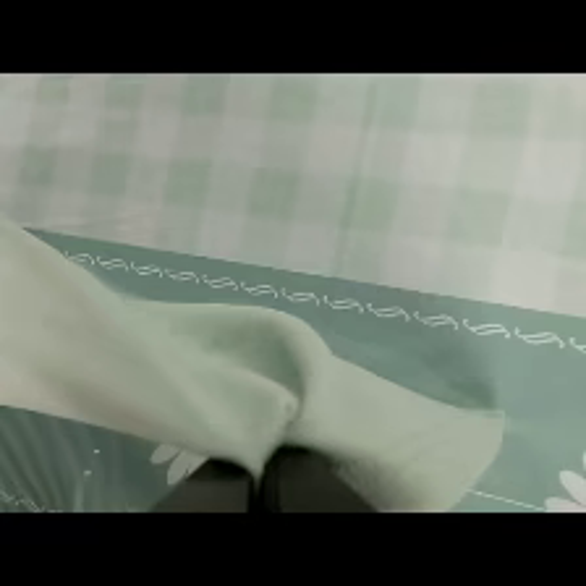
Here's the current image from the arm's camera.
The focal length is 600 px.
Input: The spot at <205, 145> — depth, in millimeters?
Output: about 507 mm
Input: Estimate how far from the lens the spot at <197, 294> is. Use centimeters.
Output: about 50.1 cm
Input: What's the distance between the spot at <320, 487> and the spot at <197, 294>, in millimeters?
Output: about 369 mm
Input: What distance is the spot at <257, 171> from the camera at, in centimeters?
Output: about 49.0 cm
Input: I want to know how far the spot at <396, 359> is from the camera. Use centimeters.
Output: about 44.4 cm
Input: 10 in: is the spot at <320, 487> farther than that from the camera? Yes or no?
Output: no
